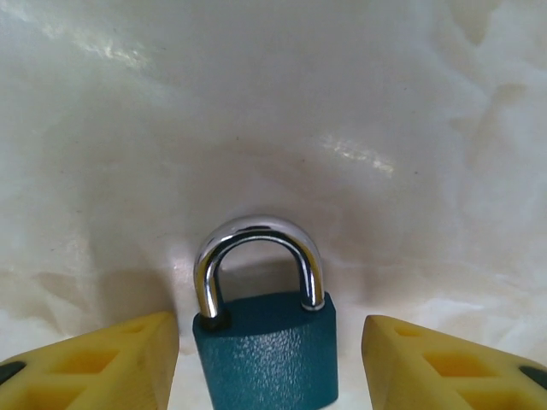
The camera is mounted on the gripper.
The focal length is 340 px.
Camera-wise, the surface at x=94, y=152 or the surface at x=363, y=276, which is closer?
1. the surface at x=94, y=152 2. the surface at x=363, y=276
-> 1.
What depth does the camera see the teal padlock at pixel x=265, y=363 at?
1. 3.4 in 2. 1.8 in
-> 1.
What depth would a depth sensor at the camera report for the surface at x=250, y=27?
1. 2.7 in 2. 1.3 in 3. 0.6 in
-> 1.
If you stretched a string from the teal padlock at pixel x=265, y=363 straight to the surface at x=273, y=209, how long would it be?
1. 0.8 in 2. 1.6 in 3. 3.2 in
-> 2.
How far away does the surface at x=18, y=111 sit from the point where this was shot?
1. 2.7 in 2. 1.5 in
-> 1.
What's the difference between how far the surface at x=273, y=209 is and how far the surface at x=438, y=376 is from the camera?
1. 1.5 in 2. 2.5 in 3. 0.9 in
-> 3.
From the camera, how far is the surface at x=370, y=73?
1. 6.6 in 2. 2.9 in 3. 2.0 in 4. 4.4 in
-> 2.
